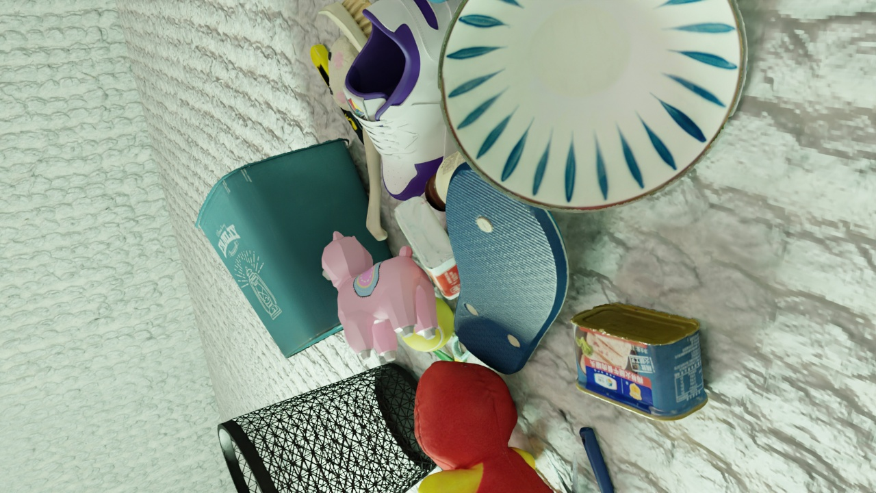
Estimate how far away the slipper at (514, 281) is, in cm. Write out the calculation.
Opposite edges: (477, 173), (493, 368)
Real size parallel to the image plane ≈ 17.4 cm
Size in the image = √((493 - 477)² + (368 - 173)²) = 196 px
Focal length ≈ 630 px
Distance = focal length × real size / size in the image = 630 × 17.4 / 196 = 55.9 cm
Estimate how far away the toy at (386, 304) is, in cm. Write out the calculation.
Opposite edges: (354, 237), (355, 353)
Real size parallel to the image plane ≈ 12.8 cm
Size in the image = √((355 - 354)² + (353 - 237)²) = 116 px
Distance = focal length × real size / size in the image = 630 × 12.8 / 116 = 69.5 cm
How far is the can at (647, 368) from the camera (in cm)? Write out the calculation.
Opposite edges: (576, 361), (702, 361)
Real size parallel to the image plane ≈ 9.3 cm
Size in the image = 702 - 576 = 126 px
Distance = focal length × real size / size in the image = 630 × 9.3 / 126 = 46.5 cm
